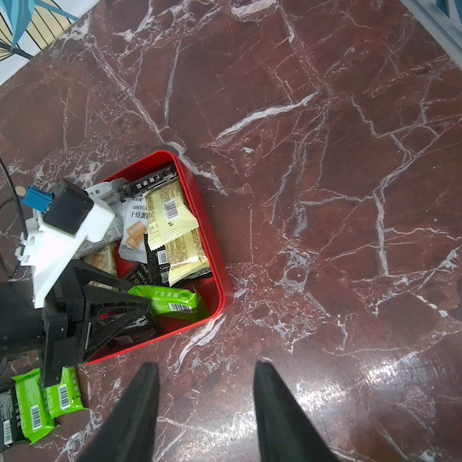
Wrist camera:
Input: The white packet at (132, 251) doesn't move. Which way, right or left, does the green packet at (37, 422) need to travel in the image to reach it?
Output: Right
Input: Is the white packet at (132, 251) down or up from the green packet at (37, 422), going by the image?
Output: Up
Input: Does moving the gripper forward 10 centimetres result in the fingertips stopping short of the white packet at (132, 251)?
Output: Yes
